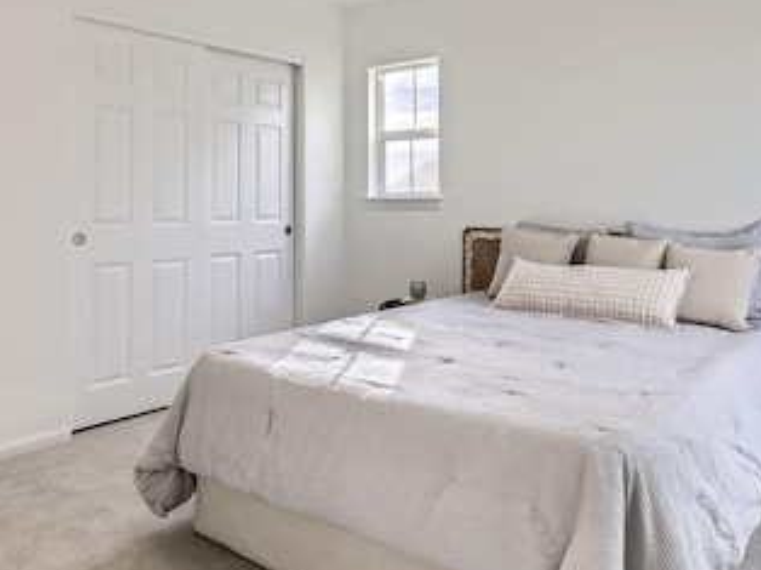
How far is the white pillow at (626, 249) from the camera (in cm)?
331.4
